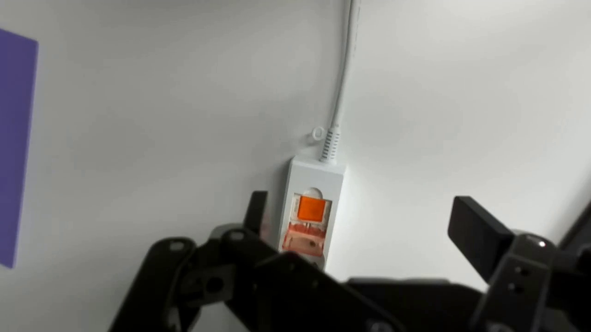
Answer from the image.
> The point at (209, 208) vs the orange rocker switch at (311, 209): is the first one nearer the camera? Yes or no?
No.
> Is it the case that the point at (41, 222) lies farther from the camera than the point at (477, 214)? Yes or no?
Yes.
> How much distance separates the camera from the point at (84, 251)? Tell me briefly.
Looks like 373 mm.
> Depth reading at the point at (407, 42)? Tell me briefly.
280 mm, roughly.
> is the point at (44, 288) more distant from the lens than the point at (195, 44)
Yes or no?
Yes.
